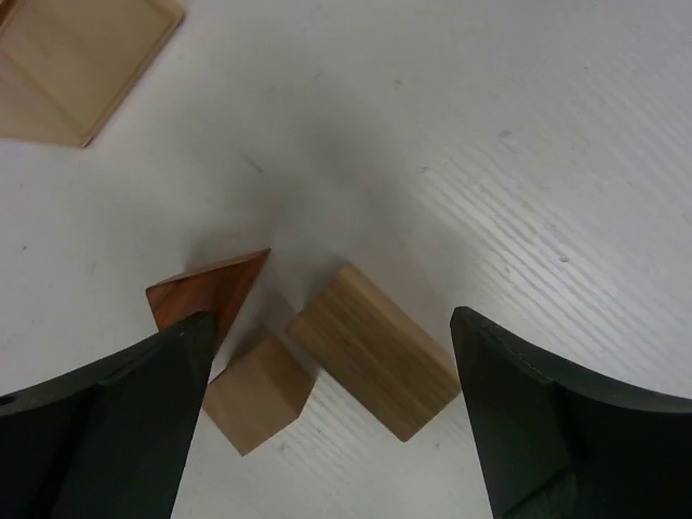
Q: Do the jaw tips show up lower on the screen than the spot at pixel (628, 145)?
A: Yes.
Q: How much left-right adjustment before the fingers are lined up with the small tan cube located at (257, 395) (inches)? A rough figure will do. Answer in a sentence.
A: Measured sideways from the fingers, the position of the small tan cube located at (257, 395) is 1 in left.
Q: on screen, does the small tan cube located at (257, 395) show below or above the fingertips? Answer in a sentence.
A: The small tan cube located at (257, 395) appears below the fingertips in the picture.
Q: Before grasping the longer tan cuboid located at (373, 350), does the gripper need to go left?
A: No
